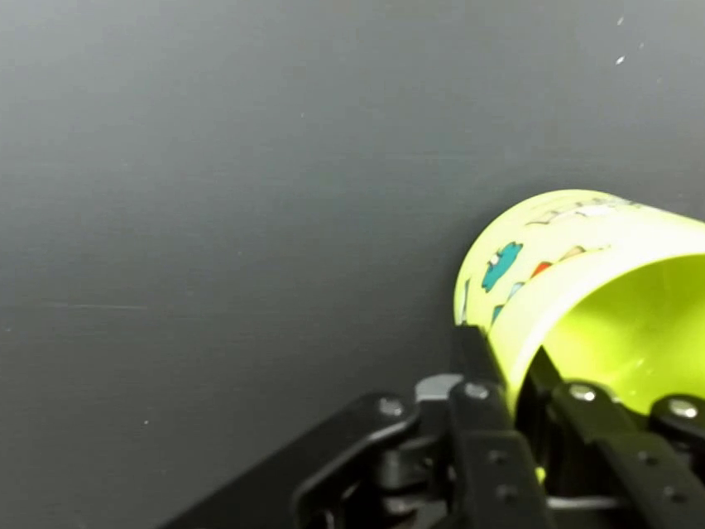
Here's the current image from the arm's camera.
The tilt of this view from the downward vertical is 15°.
